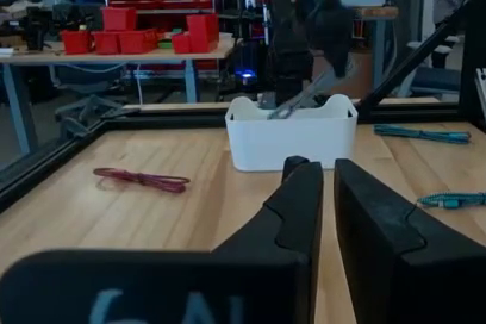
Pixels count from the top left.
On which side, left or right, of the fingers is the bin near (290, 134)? left
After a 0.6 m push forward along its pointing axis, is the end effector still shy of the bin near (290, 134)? No
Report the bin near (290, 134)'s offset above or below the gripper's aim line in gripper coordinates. Down 0.160 m
